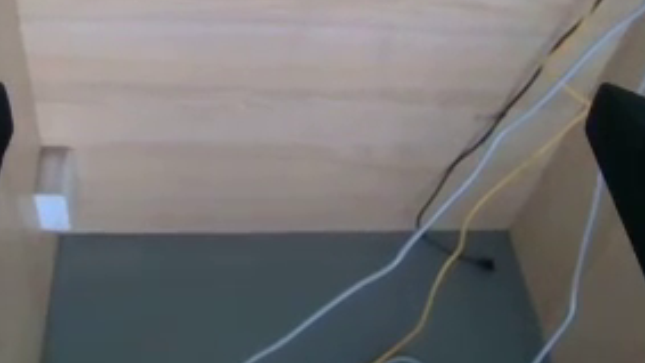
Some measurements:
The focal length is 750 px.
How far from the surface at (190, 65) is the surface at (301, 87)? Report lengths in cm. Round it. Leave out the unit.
14
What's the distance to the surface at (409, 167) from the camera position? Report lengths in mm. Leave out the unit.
1084
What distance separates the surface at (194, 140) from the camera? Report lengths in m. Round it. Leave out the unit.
0.97
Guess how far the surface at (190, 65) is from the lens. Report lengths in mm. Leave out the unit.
868
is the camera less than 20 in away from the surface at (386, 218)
No.
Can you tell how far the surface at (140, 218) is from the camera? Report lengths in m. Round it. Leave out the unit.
1.08
